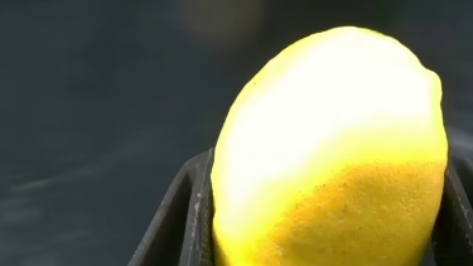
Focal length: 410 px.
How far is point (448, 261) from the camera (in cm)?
9.3
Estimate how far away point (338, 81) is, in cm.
8.2
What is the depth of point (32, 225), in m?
0.168
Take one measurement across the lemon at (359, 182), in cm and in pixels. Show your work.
Real size ≈ 5.1 cm
Edges: (214, 160), (440, 195)
Size in the image = sqrt((440 - 214)^2 + (195 - 160)^2) = 229 px
